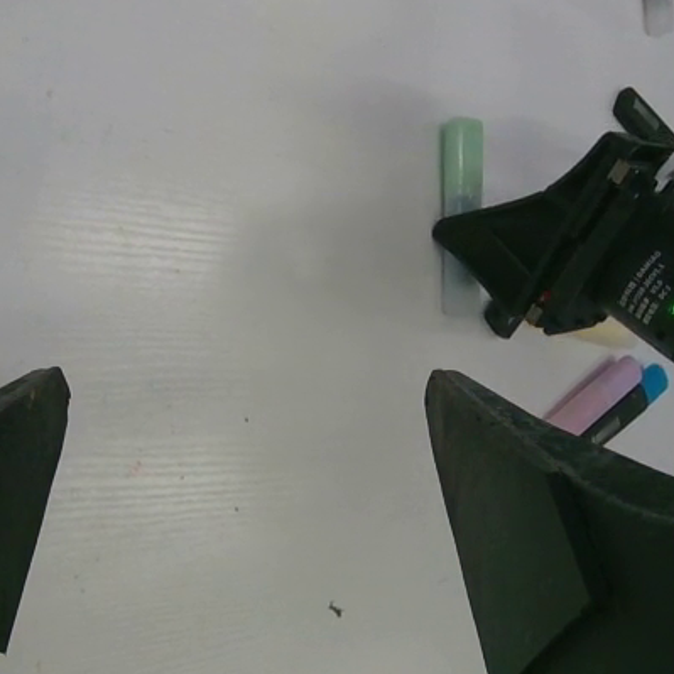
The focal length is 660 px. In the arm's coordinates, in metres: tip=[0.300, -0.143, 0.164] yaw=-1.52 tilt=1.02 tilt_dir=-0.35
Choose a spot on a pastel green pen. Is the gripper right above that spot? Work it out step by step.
Pastel green pen: at (463, 132)
Going straight down, the gripper lands at: (65, 353)
Offset right in the image ≈ 0.237 m
Offset up in the image ≈ 0.127 m
Image right, in the arm's axes = (cos(yaw), sin(yaw)) = (cos(-1.52), sin(-1.52)) = (0.051, -0.999)
Image up, in the arm's axes = (-sin(yaw), cos(yaw)) = (0.999, 0.051)
Move = offset right * image right + offset up * image up = 0.237 * (0.051, -0.999) + 0.127 * (0.999, 0.051) = (0.139, -0.230) m
Goal = tip + move = (0.300, -0.143) + (0.139, -0.230) = (0.439, -0.373) m
Distance to move = sqrt(0.139^2 + (-0.230)^2) = 0.269 m
Lined up (within 0.02 m)? 0.269 >= 0.02, so no
